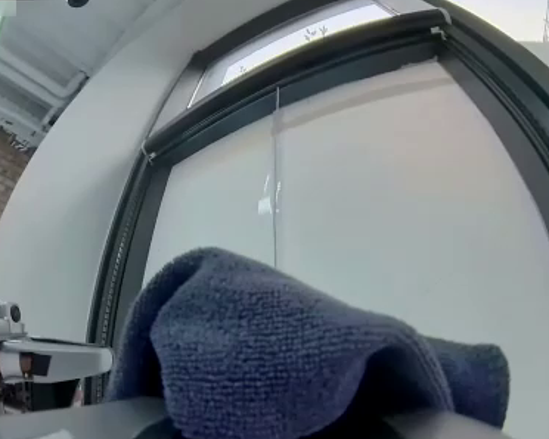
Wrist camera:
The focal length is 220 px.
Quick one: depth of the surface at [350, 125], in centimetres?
That's 42.5 cm.
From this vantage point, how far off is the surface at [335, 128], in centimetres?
The surface at [335, 128] sits about 43.9 cm away.
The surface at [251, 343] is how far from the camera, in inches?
It's roughly 2.0 in from the lens.
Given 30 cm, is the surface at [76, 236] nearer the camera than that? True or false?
false
